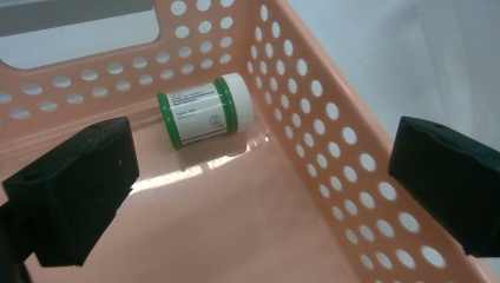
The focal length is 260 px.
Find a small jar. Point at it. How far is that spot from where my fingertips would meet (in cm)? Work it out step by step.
Where the fingertips would meet: at (261, 130), depth ≈ 10.8 cm
Small jar: at (206, 110), depth ≈ 16.1 cm
Ahead = object depth − fingertip depth = 16.1 − 10.8 = 5.3 cm
Right of the fingertips ≈ -3.2 cm
Down from the fingertips ≈ -1.5 cm
Total distance = √(ahead² + right² + down²) = √(5.3² + (-3.2)² + (-1.5)²) = 6.4 cm
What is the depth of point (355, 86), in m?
0.229
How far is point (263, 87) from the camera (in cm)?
18.6
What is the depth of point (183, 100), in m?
0.160
